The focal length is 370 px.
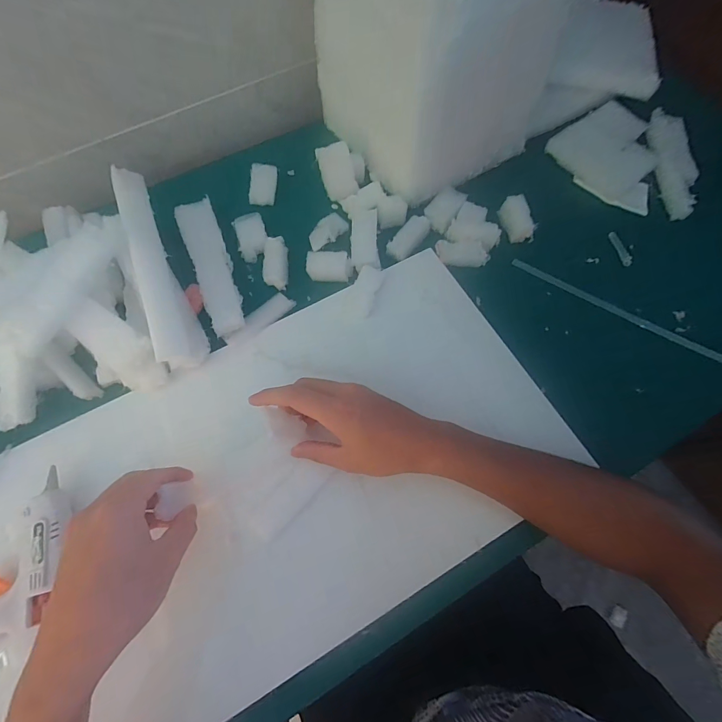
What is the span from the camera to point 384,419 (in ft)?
1.00

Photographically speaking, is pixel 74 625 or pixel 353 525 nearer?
pixel 74 625

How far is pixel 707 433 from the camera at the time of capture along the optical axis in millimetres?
589

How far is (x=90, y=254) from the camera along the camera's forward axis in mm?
363

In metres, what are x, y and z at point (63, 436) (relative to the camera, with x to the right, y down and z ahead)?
(-0.297, 0.075, 0.365)

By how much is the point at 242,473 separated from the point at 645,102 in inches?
28.11

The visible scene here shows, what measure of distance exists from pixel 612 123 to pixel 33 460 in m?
0.80

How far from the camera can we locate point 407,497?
0.35 meters

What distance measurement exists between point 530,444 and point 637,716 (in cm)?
34.1

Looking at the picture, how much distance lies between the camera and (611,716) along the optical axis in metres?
0.41

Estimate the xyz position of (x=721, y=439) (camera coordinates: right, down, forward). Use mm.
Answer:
(608, 133, 616)

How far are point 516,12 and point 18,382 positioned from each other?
58.5 cm

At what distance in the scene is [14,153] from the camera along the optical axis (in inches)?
16.65

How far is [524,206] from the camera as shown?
1.453 ft

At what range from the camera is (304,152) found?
50.8cm

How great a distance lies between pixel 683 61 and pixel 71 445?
0.99 meters

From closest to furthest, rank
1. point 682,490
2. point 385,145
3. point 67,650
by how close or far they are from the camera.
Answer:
point 67,650 → point 385,145 → point 682,490

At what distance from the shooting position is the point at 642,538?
288 millimetres

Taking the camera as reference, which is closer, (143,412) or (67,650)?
(67,650)

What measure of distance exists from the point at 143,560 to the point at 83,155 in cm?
48.9

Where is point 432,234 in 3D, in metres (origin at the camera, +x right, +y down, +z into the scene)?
(0.090, -0.158, 0.459)

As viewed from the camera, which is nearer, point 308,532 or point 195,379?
point 308,532

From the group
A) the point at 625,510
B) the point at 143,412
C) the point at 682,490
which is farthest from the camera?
the point at 682,490
